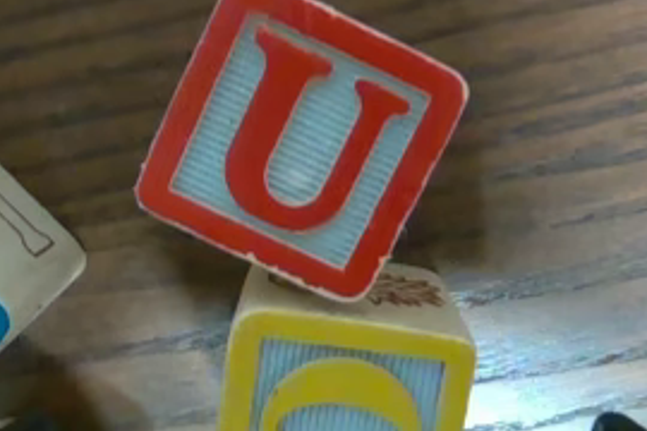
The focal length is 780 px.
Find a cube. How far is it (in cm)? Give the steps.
Location: (341, 417)
Endpoints: (225, 387), (464, 421)
Span in pixels = √((464 - 225)² + (421 - 387)²) = 241 px
True span ≈ 2.9 cm
Depth = focal length × true span / span in pixels = 780 × 2.9 / 241 = 9.4 cm
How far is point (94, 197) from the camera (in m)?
0.121
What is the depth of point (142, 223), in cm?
12.1
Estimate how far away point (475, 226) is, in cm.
12.0
